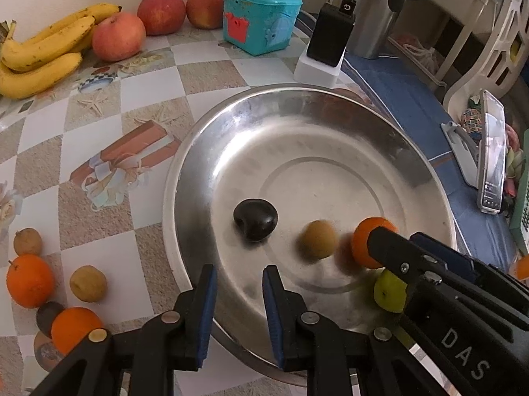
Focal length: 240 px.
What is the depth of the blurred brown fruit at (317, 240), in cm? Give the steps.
Real span ≈ 2.7 cm
Endpoints: (310, 222), (325, 258)
Apparent span = √((325 - 310)² + (258 - 222)²) = 39 px
Depth = focal length × real span / apparent span = 240 × 2.7 / 39 = 16.6 cm
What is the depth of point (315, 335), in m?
0.07
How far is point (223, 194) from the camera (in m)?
0.18
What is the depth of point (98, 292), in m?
0.13
